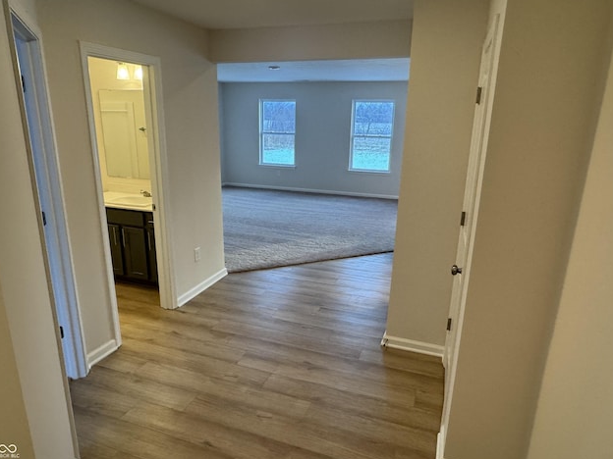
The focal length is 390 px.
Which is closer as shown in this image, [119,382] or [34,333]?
[34,333]

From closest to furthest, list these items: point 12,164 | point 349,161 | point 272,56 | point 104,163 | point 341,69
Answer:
point 12,164
point 272,56
point 104,163
point 341,69
point 349,161

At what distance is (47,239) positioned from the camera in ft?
7.70

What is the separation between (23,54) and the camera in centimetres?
205

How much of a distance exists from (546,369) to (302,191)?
8.05m

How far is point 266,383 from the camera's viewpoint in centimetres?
257

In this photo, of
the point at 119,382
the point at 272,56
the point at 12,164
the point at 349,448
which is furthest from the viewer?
the point at 272,56

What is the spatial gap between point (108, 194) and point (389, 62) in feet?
12.8

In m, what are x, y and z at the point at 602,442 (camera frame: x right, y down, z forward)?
(0.79, 0.57, 1.05)

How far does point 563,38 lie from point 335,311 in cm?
274

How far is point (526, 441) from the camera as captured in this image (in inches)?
67.9

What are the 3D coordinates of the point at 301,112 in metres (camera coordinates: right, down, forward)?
(-0.13, -2.71, 8.93)

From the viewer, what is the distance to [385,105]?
8.31 m

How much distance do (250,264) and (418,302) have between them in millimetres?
2346

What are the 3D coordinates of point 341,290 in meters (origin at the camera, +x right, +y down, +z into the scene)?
(0.36, 0.64, 4.05)

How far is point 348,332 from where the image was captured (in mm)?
3222

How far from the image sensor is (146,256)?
3.81 m

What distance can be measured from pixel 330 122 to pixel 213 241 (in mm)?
5571

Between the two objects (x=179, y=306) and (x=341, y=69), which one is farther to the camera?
(x=341, y=69)

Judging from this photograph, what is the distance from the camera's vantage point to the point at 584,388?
1206 mm

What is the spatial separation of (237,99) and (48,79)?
24.8ft

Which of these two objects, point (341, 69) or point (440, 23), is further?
point (341, 69)

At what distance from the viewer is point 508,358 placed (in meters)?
1.66
